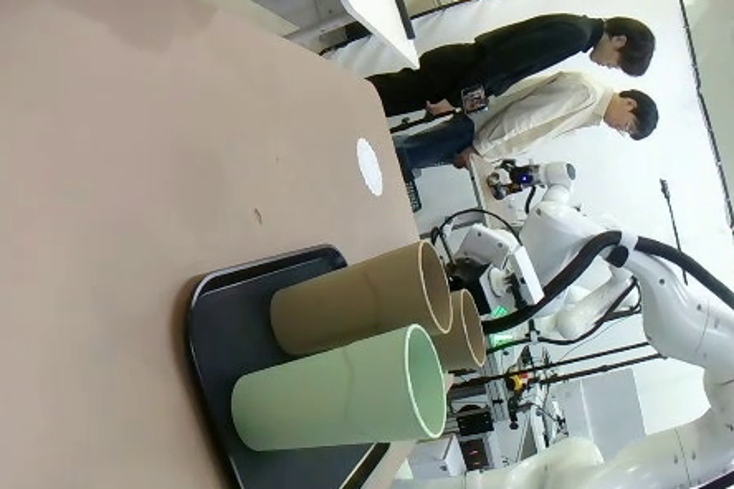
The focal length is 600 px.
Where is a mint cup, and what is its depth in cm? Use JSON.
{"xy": [371, 390], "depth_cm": 40.5}
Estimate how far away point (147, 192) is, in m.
0.42
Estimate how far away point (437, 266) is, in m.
0.55
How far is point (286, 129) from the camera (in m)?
0.69
